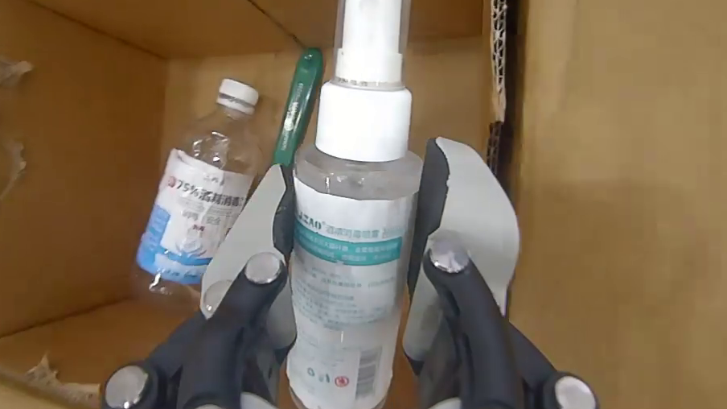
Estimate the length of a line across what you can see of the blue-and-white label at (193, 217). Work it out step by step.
True size ≈ 8.7 cm
Opposite edges: (172, 280), (211, 165)
Apparent size = √((211 - 172)² + (280 - 165)²) = 121 px
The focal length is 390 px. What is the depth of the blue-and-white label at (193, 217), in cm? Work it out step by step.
Depth = focal length × true size / apparent size = 390 × 8.7 / 121 = 28.0 cm
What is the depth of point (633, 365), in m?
0.11
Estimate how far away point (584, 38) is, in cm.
11.8
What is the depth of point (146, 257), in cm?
27.7
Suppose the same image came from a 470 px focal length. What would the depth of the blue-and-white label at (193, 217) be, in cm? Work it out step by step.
Depth = focal length × true size / apparent size = 470 × 8.7 / 121 = 33.8 cm
